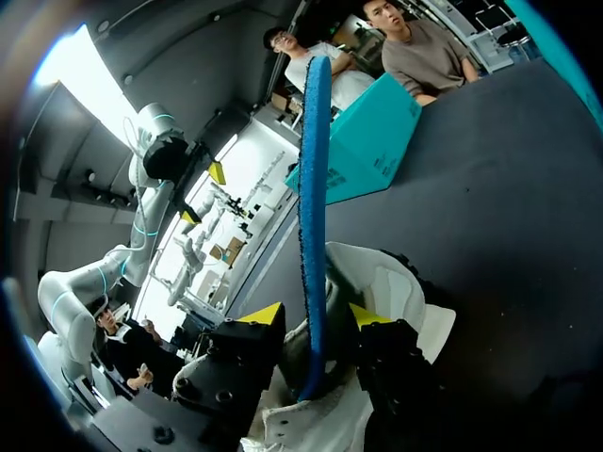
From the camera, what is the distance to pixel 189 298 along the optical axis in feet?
5.153

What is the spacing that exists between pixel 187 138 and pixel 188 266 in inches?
148.06

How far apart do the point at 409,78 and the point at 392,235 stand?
1.000 m

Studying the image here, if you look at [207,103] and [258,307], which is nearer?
[258,307]

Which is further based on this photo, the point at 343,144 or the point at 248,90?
the point at 248,90

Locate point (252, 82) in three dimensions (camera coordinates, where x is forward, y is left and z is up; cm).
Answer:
(352.0, 150.3, 353.5)

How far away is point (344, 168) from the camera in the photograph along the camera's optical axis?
0.370 m

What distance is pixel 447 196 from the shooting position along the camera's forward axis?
20.9 cm

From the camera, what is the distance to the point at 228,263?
13.822 feet

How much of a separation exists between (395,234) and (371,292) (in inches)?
6.81

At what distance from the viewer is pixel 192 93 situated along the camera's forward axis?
8.308ft

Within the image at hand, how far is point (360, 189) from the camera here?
1.345 ft

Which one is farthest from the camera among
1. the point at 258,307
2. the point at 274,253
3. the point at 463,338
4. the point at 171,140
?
the point at 274,253

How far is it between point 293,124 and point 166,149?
15.797 ft

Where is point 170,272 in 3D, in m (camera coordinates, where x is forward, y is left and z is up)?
(3.826, 3.606, -1.005)

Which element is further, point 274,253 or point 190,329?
point 190,329

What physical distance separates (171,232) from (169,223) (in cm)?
21.0

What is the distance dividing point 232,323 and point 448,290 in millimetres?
175

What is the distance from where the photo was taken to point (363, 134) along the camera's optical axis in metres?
0.323

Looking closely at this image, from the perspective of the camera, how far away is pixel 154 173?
261mm

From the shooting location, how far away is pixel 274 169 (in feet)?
14.368

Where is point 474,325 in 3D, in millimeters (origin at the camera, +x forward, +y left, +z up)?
(106, -125, -74)

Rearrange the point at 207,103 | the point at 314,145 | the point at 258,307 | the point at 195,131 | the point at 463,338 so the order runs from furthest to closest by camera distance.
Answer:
the point at 195,131
the point at 207,103
the point at 258,307
the point at 463,338
the point at 314,145
